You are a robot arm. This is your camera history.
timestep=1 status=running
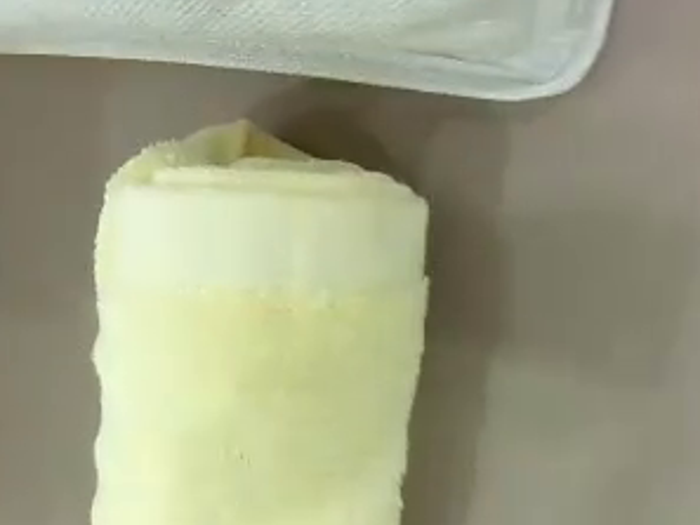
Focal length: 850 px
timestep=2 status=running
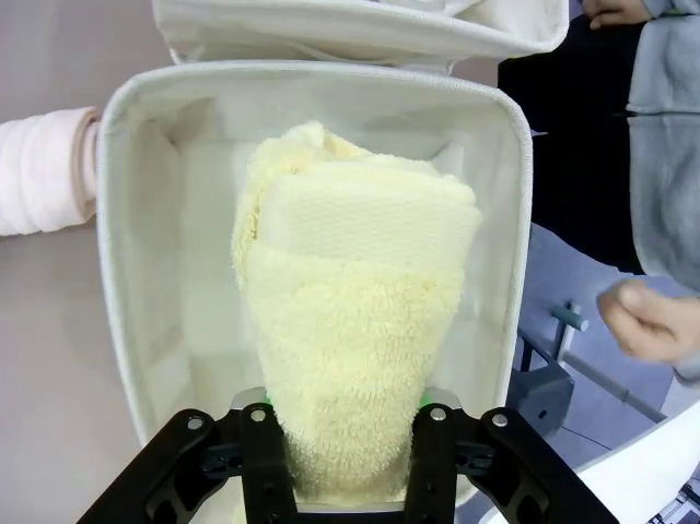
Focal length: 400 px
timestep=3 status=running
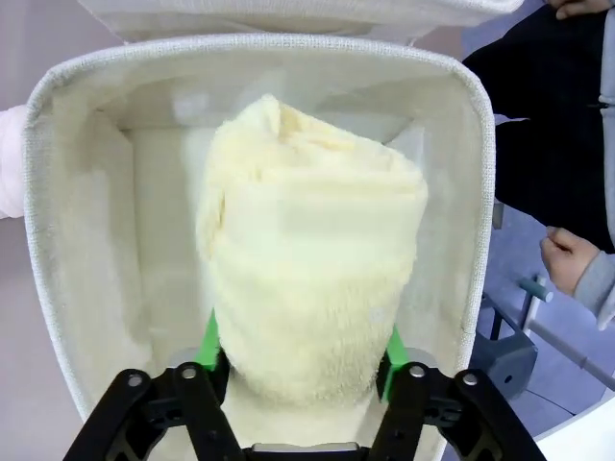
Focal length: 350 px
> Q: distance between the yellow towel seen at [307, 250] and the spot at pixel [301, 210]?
10mm
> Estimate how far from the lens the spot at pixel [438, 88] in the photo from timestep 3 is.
156mm
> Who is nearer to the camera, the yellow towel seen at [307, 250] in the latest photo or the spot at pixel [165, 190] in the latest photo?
the yellow towel seen at [307, 250] in the latest photo
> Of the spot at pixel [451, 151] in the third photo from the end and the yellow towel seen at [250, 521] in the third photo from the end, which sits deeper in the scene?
the spot at pixel [451, 151] in the third photo from the end
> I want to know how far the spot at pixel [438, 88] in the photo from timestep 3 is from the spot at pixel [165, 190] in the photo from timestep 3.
189mm
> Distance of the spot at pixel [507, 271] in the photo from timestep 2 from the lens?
227mm
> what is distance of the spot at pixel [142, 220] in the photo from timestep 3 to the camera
233mm
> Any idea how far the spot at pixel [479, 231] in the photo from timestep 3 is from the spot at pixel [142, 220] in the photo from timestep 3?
220mm
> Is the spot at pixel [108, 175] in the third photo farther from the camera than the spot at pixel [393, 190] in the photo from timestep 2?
yep
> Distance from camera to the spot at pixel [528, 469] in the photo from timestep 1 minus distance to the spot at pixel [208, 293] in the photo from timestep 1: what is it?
52mm
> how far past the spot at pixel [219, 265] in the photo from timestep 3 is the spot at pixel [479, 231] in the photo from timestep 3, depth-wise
66mm
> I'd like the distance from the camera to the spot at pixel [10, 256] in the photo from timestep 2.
228mm
